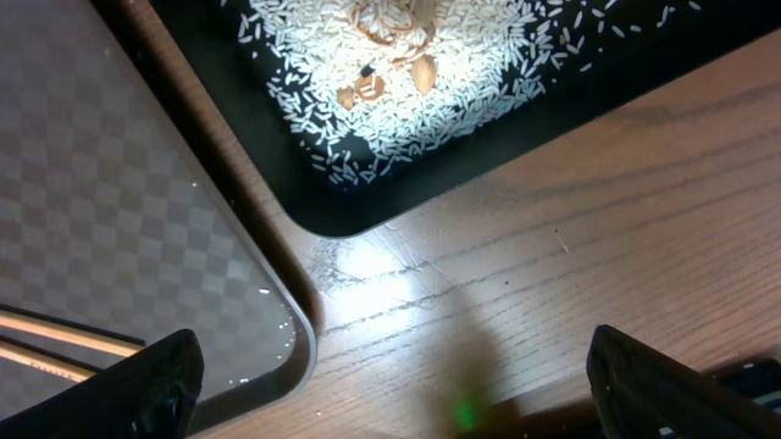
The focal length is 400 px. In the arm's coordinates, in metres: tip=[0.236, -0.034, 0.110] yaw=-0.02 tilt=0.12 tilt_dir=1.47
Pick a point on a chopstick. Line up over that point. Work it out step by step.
Chopstick: pixel (20, 322)
Spot straight below the gripper: (385, 211)
Gap right in the image ~ -0.219 m
Gap up in the image ~ -0.071 m
Image right, in the arm's axes = (cos(yaw), sin(yaw)) = (cos(-0.02), sin(-0.02)) = (1.000, -0.020)
Image up, in the arm's axes = (-sin(yaw), cos(yaw)) = (0.020, 1.000)
Move = gap right * image right + gap up * image up = -0.219 * (1.000, -0.020) + (-0.071) * (0.020, 1.000) = (-0.220, -0.067) m
New position = tip + move = (0.236, -0.034) + (-0.220, -0.067) = (0.016, -0.101) m
Length of the move = sqrt((-0.220)**2 + (-0.067)**2) = 0.230 m
Lined up before the move (within 0.02 m)? 0.230 >= 0.02, so no
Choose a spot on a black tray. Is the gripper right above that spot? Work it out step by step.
Black tray: pixel (705, 32)
Spot straight below the gripper: (385, 211)
Gap right in the image ~ 0.138 m
Gap up in the image ~ 0.088 m
Image right, in the arm's axes = (cos(yaw), sin(yaw)) = (cos(-0.02), sin(-0.02)) = (1.000, -0.020)
Image up, in the arm's axes = (-sin(yaw), cos(yaw)) = (0.020, 1.000)
Move = gap right * image right + gap up * image up = 0.138 * (1.000, -0.020) + 0.088 * (0.020, 1.000) = (0.140, 0.085) m
New position = tip + move = (0.236, -0.034) + (0.140, 0.085) = (0.376, 0.051) m
Length of the move = sqrt(0.140**2 + 0.085**2) = 0.164 m
Lined up (within 0.02 m)? 0.164 >= 0.02, so no
